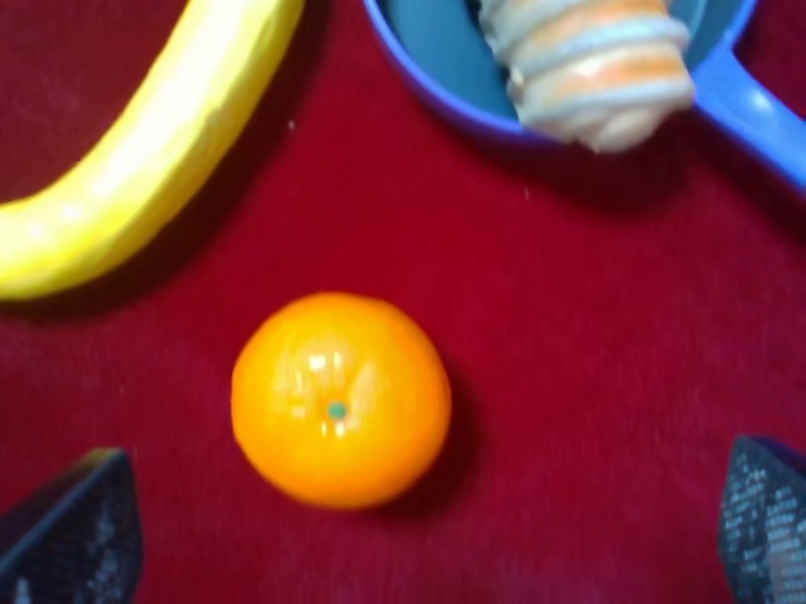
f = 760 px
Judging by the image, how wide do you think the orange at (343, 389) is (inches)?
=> Roughly 2.8 inches.
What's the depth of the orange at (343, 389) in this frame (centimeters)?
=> It's about 23.8 centimeters away.
